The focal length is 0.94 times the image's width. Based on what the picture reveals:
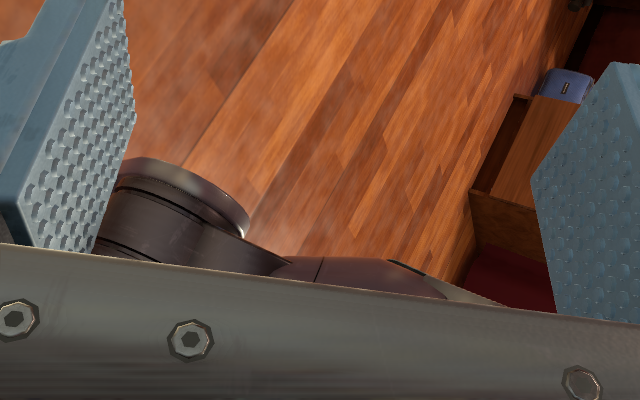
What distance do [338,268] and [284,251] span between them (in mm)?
740

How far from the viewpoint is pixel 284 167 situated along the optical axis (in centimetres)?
96.8

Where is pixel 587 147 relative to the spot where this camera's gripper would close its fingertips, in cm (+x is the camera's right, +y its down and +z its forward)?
(4.7, 1.2, -0.6)

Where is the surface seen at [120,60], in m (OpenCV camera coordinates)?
(-0.039, -0.027, 0.116)

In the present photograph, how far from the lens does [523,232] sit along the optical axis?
2000 mm

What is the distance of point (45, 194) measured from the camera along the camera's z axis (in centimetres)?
8.8

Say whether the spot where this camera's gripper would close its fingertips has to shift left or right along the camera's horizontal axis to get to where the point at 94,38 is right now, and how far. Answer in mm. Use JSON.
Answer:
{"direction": "left", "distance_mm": 45}

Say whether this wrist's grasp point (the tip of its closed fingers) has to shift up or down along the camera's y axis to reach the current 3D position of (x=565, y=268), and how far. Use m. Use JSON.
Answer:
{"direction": "down", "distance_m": 0.037}

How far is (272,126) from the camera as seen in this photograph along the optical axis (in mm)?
905

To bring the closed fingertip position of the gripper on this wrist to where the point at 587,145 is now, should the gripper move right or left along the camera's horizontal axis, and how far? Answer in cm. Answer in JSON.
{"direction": "right", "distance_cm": 4.7}

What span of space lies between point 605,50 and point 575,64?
0.496 feet

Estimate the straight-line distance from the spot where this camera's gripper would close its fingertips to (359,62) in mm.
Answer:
974

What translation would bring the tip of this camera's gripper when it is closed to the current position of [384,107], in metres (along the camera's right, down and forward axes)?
(0.123, -0.164, 1.092)

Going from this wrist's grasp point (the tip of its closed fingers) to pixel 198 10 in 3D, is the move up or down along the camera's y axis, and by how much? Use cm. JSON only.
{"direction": "up", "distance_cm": 19.9}

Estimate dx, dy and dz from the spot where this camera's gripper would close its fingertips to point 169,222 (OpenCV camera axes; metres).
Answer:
(-0.085, 0.035, 0.181)

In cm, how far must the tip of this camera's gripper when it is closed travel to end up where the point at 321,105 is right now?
88.9

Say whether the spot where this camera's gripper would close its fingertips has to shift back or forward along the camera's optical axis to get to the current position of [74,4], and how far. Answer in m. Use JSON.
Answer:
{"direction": "back", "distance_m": 0.027}

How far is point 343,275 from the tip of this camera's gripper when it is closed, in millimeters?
192

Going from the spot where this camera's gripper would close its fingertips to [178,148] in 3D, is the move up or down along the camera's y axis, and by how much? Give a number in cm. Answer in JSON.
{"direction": "up", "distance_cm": 4.1}

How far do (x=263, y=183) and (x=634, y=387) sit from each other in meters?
0.87
